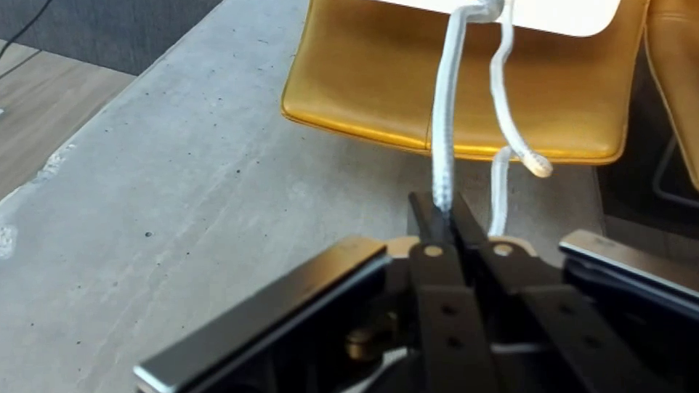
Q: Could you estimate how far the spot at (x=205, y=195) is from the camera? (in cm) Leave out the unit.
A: 67.3
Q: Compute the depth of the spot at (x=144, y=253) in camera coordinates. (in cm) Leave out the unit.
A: 59.8
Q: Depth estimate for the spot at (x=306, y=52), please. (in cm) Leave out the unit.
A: 64.4
